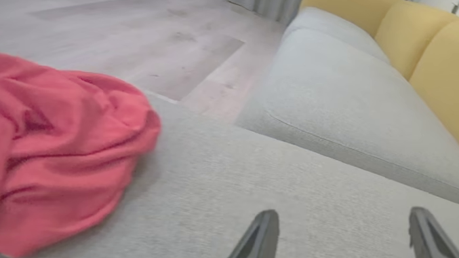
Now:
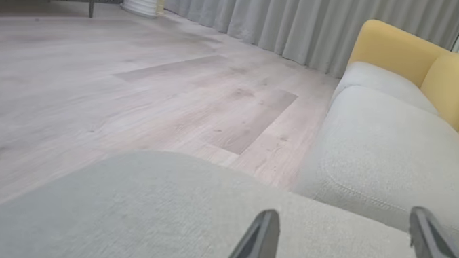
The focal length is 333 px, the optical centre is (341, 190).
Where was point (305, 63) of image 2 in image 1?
[253, 8]
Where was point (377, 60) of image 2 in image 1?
[329, 5]
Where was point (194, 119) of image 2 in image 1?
[126, 62]
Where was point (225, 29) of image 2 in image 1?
out of view
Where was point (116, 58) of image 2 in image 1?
out of view
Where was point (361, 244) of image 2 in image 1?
[290, 165]
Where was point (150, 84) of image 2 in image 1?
[73, 24]
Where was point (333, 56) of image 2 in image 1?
[283, 2]
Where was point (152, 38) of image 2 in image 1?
out of view
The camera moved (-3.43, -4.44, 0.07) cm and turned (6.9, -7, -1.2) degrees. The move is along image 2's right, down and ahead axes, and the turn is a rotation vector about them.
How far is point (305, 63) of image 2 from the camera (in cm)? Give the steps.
Match in image 1: (253, 8)
Lens distortion: small
With the camera's turn undone = (253, 8) rotated by (-6.9, 7, 1.2) degrees = (302, 59)
Parallax in y = 59 − 63 = -4 px, too small to triangulate
Depth ≈ 359.1 cm
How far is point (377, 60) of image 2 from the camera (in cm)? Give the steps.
Match in image 1: (329, 5)
Lens distortion: small
With the camera's turn undone = (329, 5) rotated by (-6.9, 7, 1.2) degrees = (373, 54)
Parallax in y = 54 − 60 = -6 px, too small to triangulate
Depth ≈ 271.4 cm
